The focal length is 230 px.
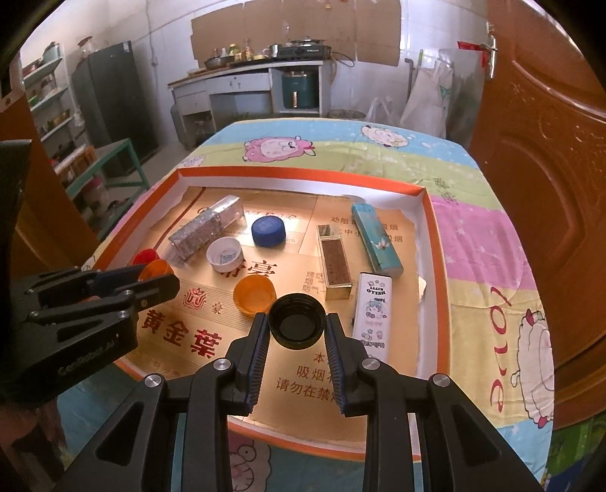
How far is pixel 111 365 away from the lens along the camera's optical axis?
0.446ft

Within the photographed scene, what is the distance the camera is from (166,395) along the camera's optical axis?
0.202 feet

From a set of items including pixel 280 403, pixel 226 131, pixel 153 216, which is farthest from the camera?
pixel 226 131

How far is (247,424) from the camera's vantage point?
11.4cm

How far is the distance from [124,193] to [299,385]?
6.434ft

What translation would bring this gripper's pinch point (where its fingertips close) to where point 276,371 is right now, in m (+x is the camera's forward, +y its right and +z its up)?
(0.009, -0.015, -0.035)

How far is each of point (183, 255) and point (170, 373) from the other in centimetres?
10.4

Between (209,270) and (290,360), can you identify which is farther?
(209,270)

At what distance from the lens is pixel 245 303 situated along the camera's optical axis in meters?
0.163

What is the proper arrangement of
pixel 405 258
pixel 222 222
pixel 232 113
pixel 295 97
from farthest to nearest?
pixel 232 113 > pixel 295 97 > pixel 222 222 > pixel 405 258

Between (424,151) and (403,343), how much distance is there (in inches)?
13.68

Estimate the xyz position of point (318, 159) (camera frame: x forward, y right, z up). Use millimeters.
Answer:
(309, 28, 140)

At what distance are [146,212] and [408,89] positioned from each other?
1.919 m

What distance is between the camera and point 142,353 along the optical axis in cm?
14.4

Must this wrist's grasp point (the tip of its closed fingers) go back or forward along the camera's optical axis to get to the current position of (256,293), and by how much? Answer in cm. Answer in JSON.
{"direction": "forward", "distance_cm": 3.6}

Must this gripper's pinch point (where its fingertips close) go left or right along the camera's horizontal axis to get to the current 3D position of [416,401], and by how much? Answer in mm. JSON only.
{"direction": "right", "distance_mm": 39}

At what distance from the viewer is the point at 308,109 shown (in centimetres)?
135.5

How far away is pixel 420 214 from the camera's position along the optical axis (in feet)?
0.669

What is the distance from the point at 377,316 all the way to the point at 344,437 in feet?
0.268

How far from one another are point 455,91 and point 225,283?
4.995ft

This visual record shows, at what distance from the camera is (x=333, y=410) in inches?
4.72

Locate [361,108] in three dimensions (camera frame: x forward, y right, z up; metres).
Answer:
(1.526, 0.499, 1.195)

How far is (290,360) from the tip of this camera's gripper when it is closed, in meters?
0.032

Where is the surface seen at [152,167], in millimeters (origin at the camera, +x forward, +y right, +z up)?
(1871, -1454, 920)

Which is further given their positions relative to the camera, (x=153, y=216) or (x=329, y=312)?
(x=153, y=216)

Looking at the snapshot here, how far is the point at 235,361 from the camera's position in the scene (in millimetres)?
83
